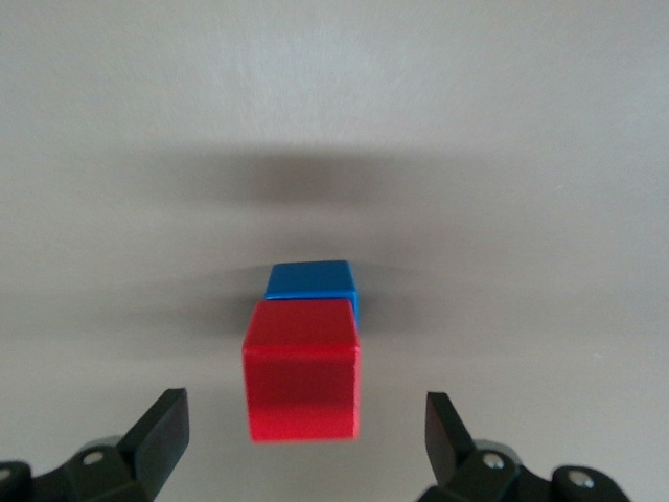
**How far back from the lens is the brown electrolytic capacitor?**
This image doesn't seem to have a brown electrolytic capacitor in it.

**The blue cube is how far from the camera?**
That's 9.0 inches.

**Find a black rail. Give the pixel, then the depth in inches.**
I don't see any black rail in this image.

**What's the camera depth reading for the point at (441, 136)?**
Maybe 9.4 inches.

